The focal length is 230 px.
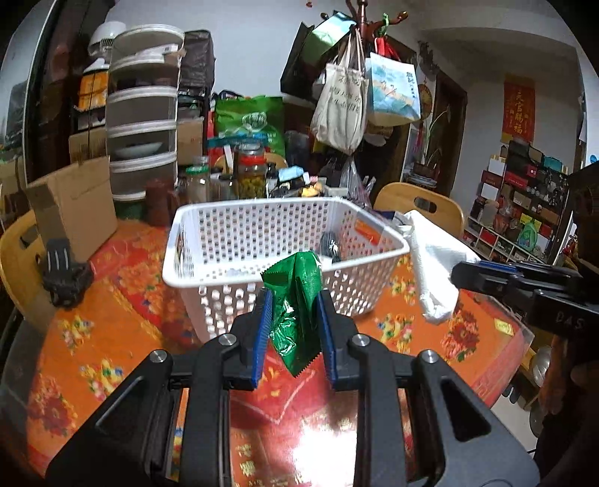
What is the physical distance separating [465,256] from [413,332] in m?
0.226

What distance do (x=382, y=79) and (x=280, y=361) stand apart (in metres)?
1.054

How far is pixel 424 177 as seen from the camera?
202.3 cm

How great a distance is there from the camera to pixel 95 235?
0.388 m

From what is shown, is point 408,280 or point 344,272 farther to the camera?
point 408,280

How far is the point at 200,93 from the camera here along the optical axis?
886 millimetres

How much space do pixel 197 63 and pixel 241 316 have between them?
1197 millimetres

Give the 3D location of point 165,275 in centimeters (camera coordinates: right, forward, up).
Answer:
(-11.8, 18.9, -3.7)

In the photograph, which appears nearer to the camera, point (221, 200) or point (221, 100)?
point (221, 200)

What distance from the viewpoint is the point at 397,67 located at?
763mm

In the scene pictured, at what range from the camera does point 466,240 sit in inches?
93.18

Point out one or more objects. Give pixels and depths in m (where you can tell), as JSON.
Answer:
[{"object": "white perforated basket", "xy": [210, 225], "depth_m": 0.376}, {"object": "cardboard box", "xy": [75, 210]}, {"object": "crinkled green foil packet", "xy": [296, 296], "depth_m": 0.127}, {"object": "cloth", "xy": [430, 262], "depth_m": 0.137}]

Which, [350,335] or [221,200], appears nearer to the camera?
[350,335]

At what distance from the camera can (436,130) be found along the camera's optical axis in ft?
6.705

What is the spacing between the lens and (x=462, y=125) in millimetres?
2339

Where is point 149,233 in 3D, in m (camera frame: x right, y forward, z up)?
(-0.361, 0.499, 0.006)

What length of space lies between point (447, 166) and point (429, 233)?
3.335 metres

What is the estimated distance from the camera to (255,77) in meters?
1.227
